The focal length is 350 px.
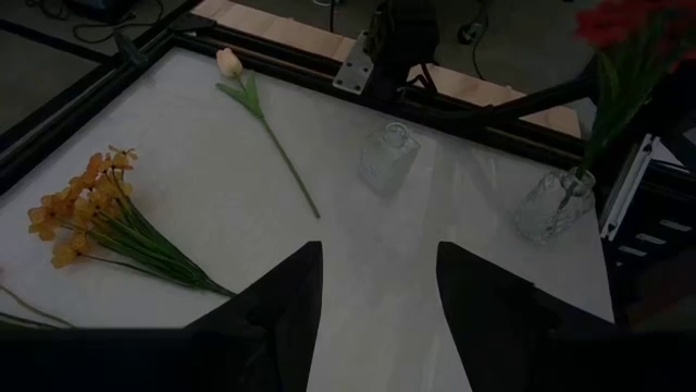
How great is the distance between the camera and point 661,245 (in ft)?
2.016

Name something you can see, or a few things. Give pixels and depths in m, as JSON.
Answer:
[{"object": "round vase", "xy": [555, 201], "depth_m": 0.428}]

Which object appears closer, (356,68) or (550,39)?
(356,68)

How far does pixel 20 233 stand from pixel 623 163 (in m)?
0.771

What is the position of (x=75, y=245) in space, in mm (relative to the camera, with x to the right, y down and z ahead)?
(-277, 47, 350)

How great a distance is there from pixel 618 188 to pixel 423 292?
340 mm

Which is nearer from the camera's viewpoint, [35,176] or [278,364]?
[278,364]

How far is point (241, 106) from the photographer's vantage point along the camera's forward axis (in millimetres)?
539

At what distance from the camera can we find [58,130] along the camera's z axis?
446 millimetres

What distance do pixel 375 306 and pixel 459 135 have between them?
0.329 metres

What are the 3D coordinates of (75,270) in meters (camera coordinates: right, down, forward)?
(-0.283, 0.073, 0.358)

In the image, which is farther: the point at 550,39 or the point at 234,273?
the point at 550,39

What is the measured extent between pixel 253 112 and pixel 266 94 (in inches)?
2.10

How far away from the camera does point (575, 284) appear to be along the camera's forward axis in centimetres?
44.7

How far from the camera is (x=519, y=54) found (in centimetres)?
253.7

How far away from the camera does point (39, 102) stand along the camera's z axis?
1572 mm

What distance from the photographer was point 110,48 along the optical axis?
1.860 metres

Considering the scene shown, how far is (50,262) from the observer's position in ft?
1.176
